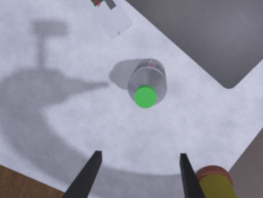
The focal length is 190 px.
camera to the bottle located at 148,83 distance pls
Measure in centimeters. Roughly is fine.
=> 26 centimetres.
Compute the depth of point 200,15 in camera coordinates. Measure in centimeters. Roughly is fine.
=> 33 centimetres.
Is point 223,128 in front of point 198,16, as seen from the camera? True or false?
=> False.
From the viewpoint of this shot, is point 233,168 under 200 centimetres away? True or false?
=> True.
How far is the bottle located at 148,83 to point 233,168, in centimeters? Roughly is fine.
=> 64 centimetres.
